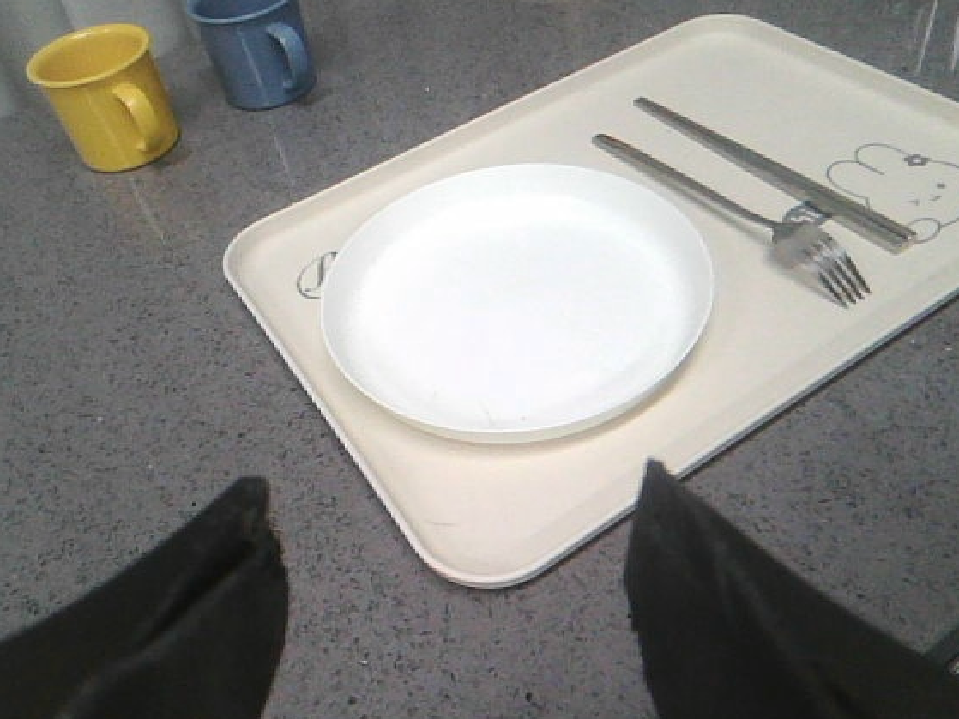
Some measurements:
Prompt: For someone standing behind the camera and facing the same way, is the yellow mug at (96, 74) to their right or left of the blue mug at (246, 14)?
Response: left

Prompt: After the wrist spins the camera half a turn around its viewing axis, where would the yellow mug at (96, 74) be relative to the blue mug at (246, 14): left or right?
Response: right

